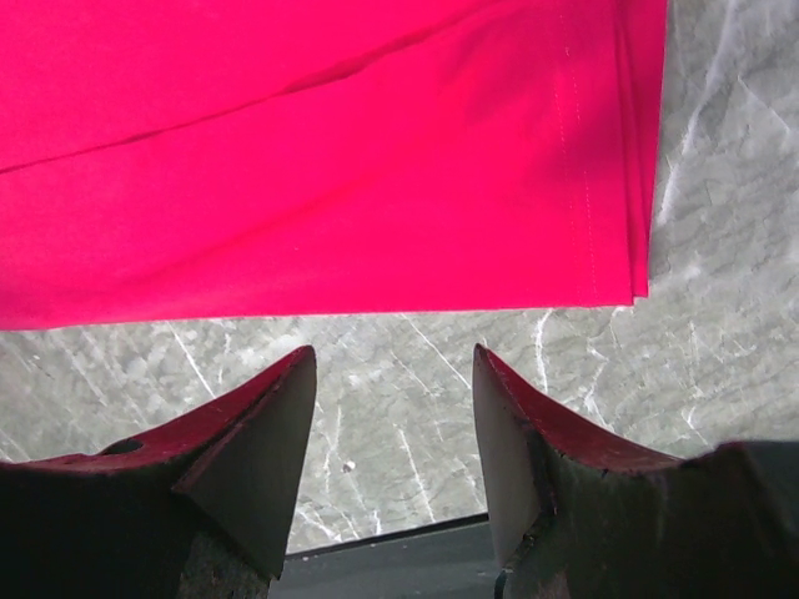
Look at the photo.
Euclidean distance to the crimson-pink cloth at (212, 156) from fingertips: 14.2 centimetres
